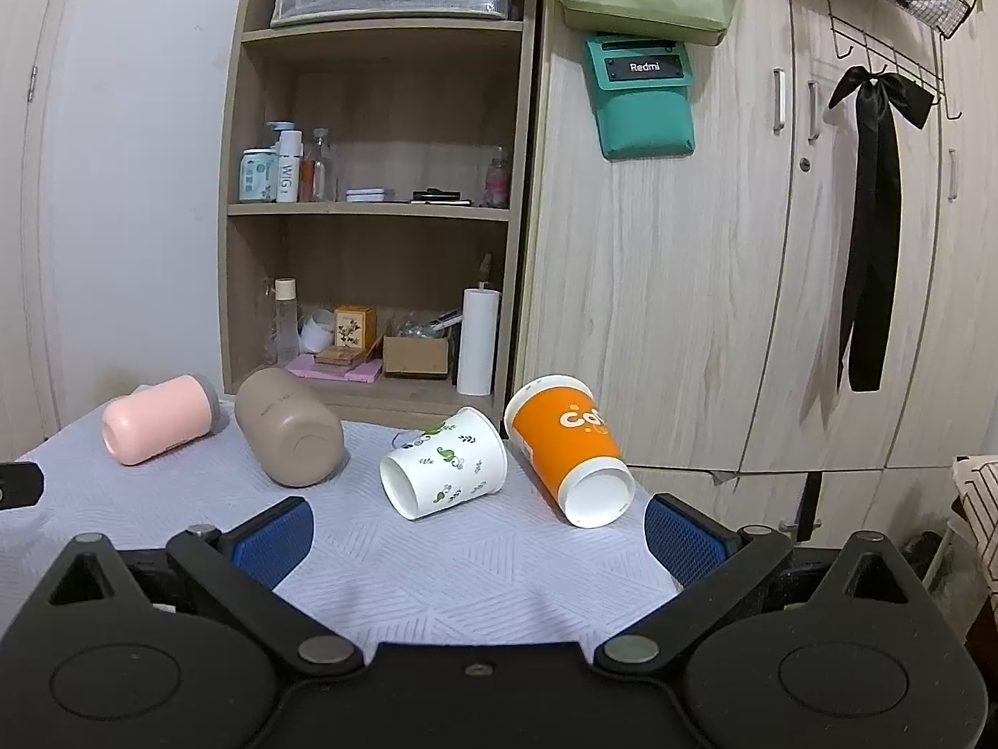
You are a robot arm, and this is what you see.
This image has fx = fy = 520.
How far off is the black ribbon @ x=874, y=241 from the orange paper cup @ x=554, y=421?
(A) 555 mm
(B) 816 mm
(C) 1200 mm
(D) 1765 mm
A
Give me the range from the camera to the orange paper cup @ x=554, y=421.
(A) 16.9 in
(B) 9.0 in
A
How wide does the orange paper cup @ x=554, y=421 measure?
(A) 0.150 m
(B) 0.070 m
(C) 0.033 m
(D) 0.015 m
B
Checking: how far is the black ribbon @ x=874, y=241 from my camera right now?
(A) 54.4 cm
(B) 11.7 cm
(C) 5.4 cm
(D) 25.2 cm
A
